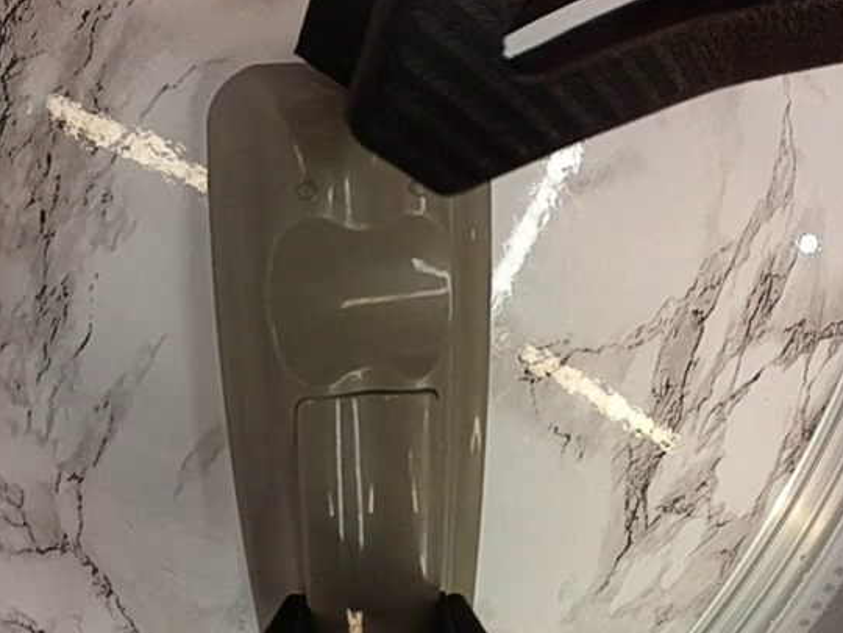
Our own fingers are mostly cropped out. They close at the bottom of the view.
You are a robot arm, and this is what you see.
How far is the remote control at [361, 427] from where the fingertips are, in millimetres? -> 42 mm
